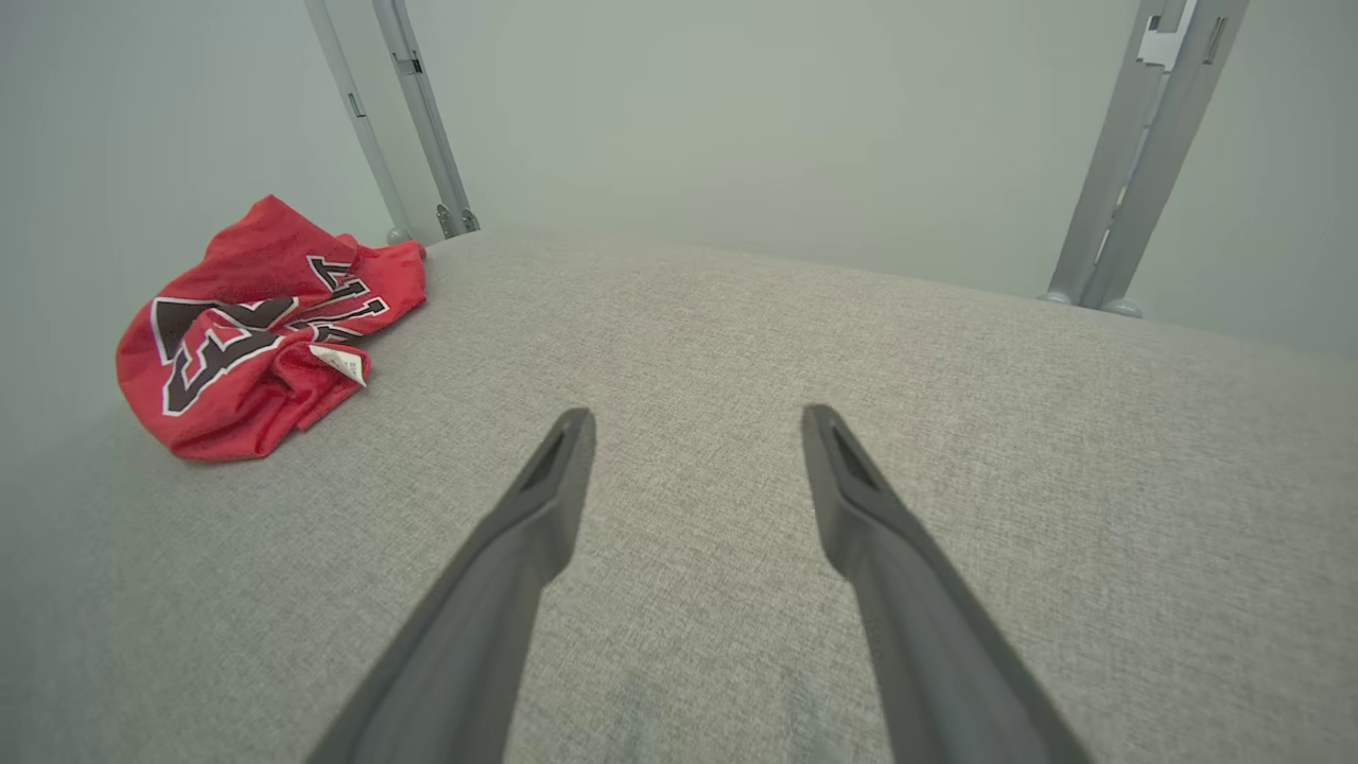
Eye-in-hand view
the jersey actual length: 16 centimetres.
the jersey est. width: 11 centimetres.
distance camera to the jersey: 27 centimetres.
